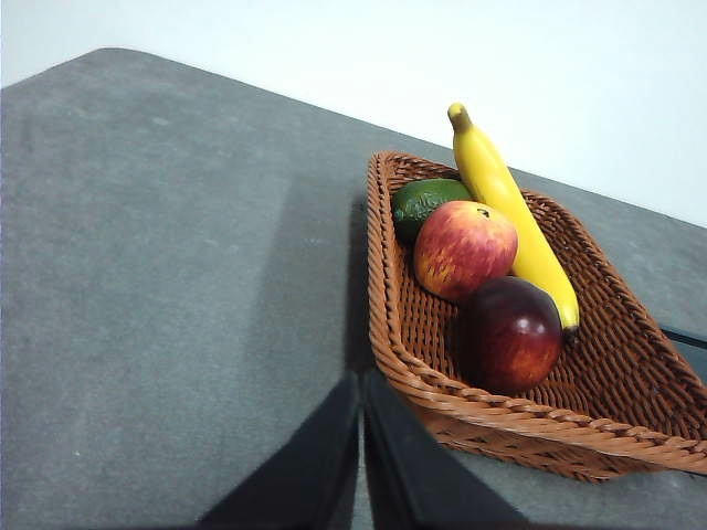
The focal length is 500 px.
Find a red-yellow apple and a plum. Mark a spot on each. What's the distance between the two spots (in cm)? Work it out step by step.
Red-yellow apple: at (464, 250), depth ~ 33.3 cm
Plum: at (513, 334), depth ~ 27.1 cm
Offset across the image ~ 4.9 cm
Depth offset = 33.3 - 27.1 = 6.2 cm
Distance = sqrt(offset across the image**2 + depth offset**2) = sqrt(4.9**2 + 6.2**2) = 7.9 cm
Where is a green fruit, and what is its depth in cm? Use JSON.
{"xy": [426, 203], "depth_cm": 39.4}
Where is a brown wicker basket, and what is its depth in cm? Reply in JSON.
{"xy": [487, 414], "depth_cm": 21.3}
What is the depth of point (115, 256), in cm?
31.2
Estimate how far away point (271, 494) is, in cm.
7.3
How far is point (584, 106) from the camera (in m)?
0.71
